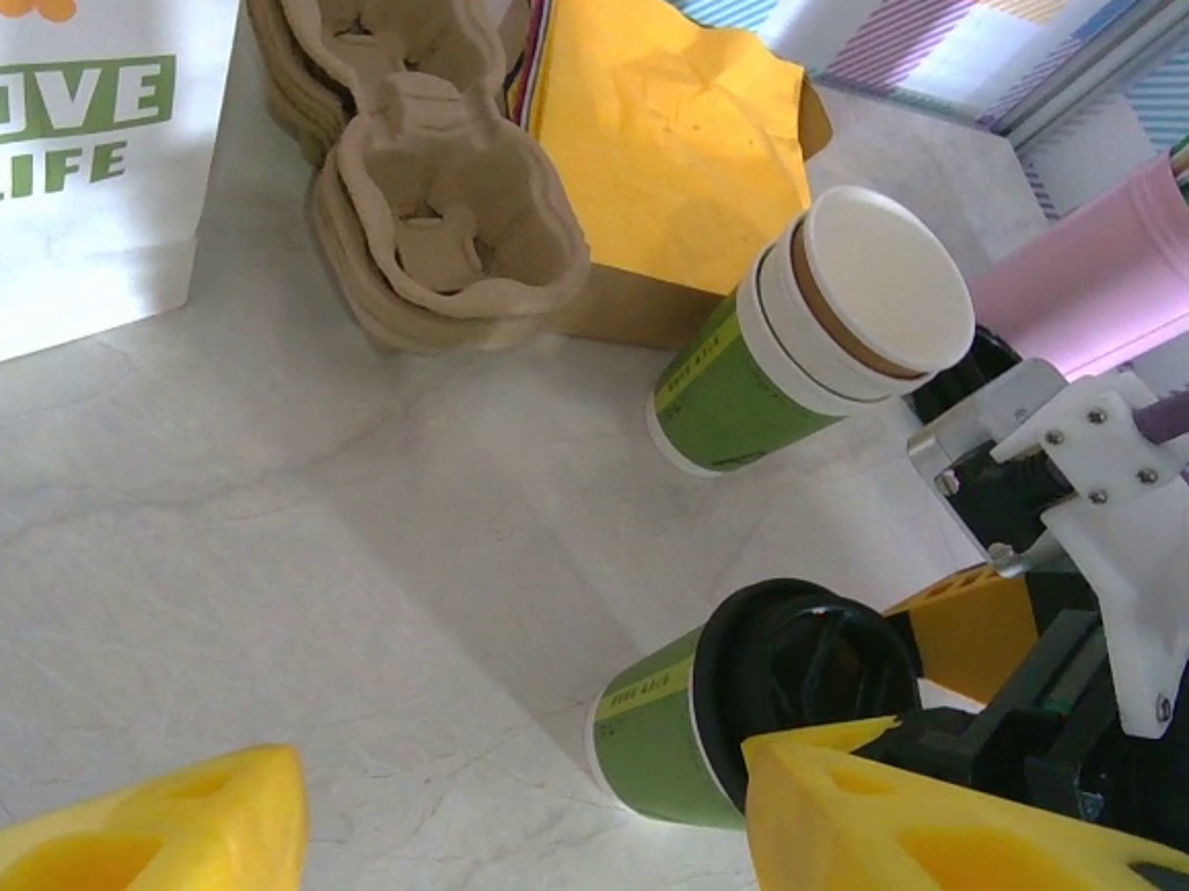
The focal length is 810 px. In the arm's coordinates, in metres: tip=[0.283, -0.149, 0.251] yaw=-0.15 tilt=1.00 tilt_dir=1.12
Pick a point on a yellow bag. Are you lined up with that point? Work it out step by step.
Yellow bag: pixel (665, 151)
Going straight down, the gripper lands at: (241, 862)
Offset right in the image ≈ 0.174 m
Offset up in the image ≈ 0.372 m
Image right, in the arm's axes = (cos(yaw), sin(yaw)) = (cos(-0.15), sin(-0.15)) = (0.989, -0.149)
Image up, in the arm's axes = (-sin(yaw), cos(yaw)) = (0.149, 0.989)
Move = offset right × image right + offset up × image up = 0.174 × (0.989, -0.149) + 0.372 × (0.149, 0.989) = (0.228, 0.342) m
New position = tip + move = (0.283, -0.149) + (0.228, 0.342) = (0.511, 0.193) m
Distance to move = √(0.228² + 0.342²) = 0.411 m
Lined up (within 0.02 m)? 0.411 ≥ 0.02, so no
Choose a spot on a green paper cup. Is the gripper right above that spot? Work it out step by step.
Green paper cup: pixel (679, 727)
Going straight down, the gripper lands at: (241, 862)
Offset right in the image ≈ 0.123 m
Offset up in the image ≈ 0.039 m
Image right, in the arm's axes = (cos(yaw), sin(yaw)) = (cos(-0.15), sin(-0.15)) = (0.989, -0.149)
Image up, in the arm's axes = (-sin(yaw), cos(yaw)) = (0.149, 0.989)
Move = offset right × image right + offset up × image up = 0.123 × (0.989, -0.149) + 0.039 × (0.149, 0.989) = (0.127, 0.020) m
New position = tip + move = (0.283, -0.149) + (0.127, 0.020) = (0.410, -0.129) m
Distance to move = √(0.127² + 0.020²) = 0.129 m
Lined up (within 0.02 m)? 0.129 ≥ 0.02, so no
